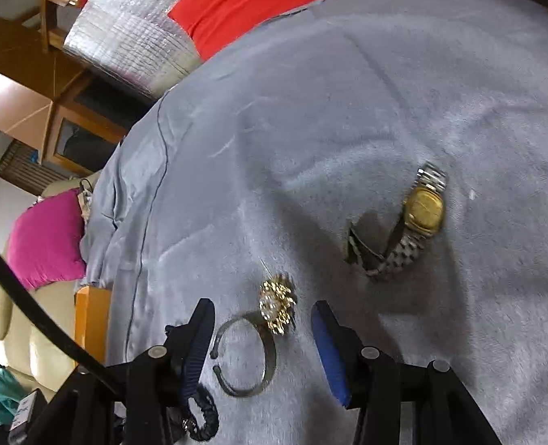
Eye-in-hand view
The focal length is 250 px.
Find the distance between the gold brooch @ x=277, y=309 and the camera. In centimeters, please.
15.0 cm or so.

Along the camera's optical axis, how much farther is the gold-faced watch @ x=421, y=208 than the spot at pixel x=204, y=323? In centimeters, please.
Roughly 2.5 cm farther from the camera.

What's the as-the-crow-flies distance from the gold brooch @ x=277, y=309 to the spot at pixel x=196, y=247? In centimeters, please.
Estimated: 14.3 cm.

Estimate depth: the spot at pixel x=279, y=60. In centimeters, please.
Maybe 32.8 cm.

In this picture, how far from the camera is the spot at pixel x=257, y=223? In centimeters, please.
The spot at pixel x=257, y=223 sits about 20.5 cm away.

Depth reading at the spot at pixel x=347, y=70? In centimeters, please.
It's 21.4 cm away.

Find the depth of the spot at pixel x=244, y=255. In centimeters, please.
Somewhere near 20.2 cm.

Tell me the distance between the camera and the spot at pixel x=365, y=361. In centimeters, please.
The spot at pixel x=365, y=361 sits about 7.1 cm away.

